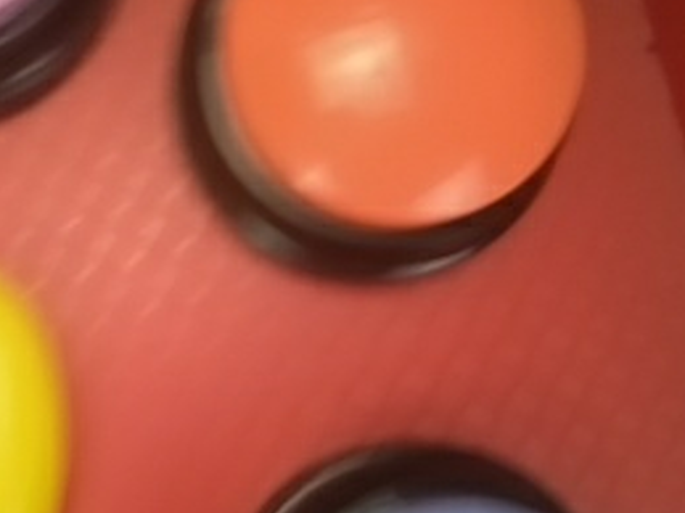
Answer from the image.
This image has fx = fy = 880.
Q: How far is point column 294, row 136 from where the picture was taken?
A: 17.0 cm or so.
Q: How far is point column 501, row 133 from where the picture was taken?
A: 17.9 cm or so.
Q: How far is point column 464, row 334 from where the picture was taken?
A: 20.8 cm or so.
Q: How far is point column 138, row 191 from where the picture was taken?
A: 19.4 cm or so.
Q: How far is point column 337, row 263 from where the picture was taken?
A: 19.2 cm or so.
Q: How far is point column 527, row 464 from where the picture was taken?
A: 20.8 cm or so.
